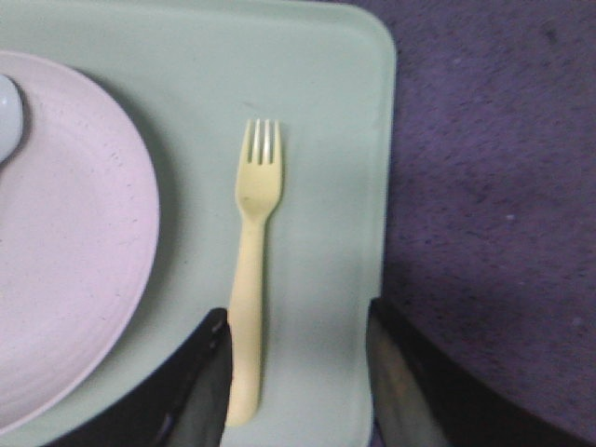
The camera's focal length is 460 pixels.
The forward offset of the plate at (79, 205) from the gripper's fingertips along the approach axis is 14.0 cm.
For the fingers to line up with the plate at (79, 205), the hand should shift 12.3 cm to the left.
Using the gripper's own axes, the move from the fingertips to the tray at (193, 67) is 6.6 cm to the left, 5.5 cm up and 19.2 cm forward.
